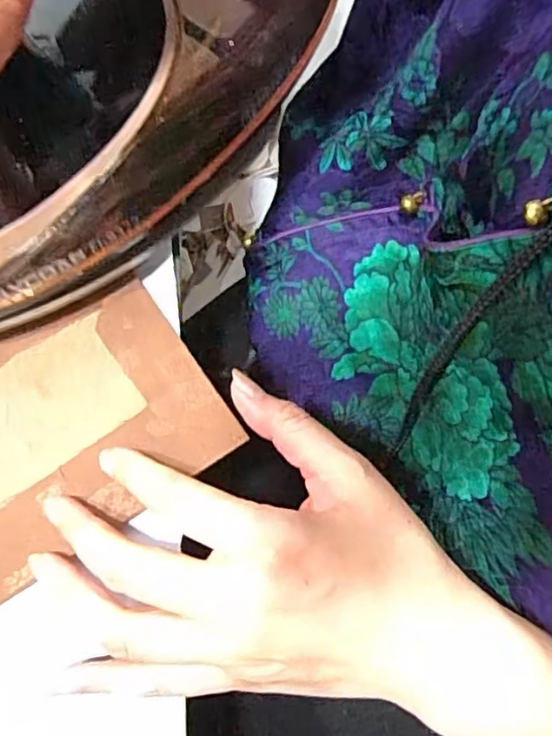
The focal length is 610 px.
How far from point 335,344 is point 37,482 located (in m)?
0.174

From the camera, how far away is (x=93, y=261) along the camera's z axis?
9.84 inches

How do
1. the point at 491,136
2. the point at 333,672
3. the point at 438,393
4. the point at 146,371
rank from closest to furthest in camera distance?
the point at 333,672 → the point at 491,136 → the point at 146,371 → the point at 438,393

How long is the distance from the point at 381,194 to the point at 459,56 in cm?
7.3

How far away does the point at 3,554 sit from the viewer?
236 mm

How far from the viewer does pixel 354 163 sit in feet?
0.984

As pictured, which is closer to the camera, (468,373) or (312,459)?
(312,459)

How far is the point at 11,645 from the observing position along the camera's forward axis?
23.3cm

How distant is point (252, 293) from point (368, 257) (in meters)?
0.068

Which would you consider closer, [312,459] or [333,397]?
[312,459]

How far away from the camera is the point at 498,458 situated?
0.862 feet

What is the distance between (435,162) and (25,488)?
0.227 meters

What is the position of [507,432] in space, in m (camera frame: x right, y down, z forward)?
(0.095, 0.028, 0.255)

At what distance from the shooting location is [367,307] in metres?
0.332

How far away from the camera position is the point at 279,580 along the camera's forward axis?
0.652 feet

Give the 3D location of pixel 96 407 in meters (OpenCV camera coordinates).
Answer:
(-0.078, 0.018, 0.263)

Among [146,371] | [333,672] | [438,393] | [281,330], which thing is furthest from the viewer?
[281,330]

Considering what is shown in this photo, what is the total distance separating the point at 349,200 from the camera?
31.5 cm

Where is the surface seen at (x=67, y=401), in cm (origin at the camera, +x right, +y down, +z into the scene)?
(-9.1, 1.6, 26.3)

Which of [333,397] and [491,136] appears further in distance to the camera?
[333,397]

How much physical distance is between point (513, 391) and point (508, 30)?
0.131 meters

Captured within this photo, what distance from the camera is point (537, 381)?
231 mm

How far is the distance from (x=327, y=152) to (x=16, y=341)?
17.1 cm
